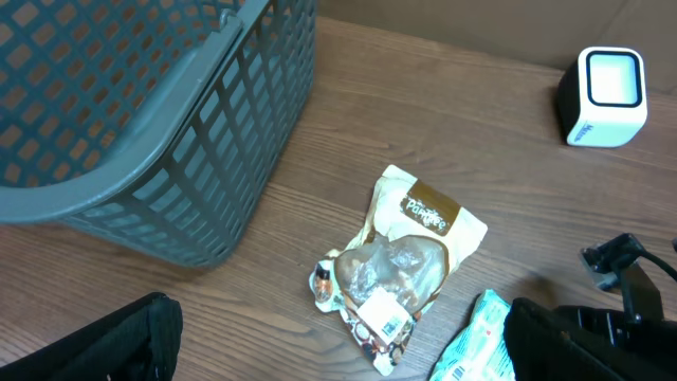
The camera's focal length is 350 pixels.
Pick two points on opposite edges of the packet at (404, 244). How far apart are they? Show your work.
True size ~ 20.8 cm
Edge pixels: (348, 328), (439, 193)
Size in pixels = sqrt((439 - 348)**2 + (328 - 193)**2) = 163 px
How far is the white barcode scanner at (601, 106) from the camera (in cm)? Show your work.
True size ~ 14.0 cm
Edge pixels: (601, 47), (601, 146)
Size in pixels = 146 - 47 = 99 px
Distance from the camera = focal length * true size / size in pixels = 350 * 14.0 / 99 = 49.5 cm
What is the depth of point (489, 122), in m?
0.539
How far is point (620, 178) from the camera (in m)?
0.489
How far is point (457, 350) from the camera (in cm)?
36.9
